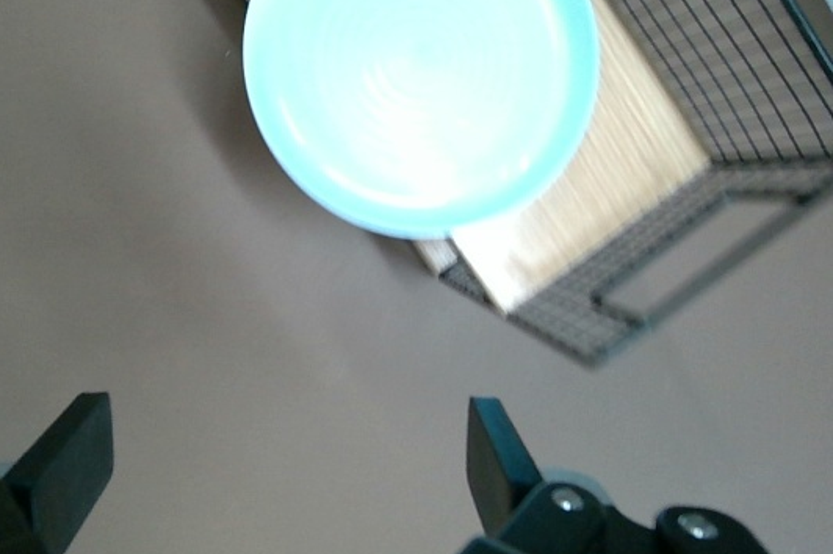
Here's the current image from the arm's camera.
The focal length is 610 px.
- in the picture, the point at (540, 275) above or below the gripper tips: above
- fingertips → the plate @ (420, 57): 0.197 m
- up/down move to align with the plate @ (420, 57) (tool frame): up 0.110 m
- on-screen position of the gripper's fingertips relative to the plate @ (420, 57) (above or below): below
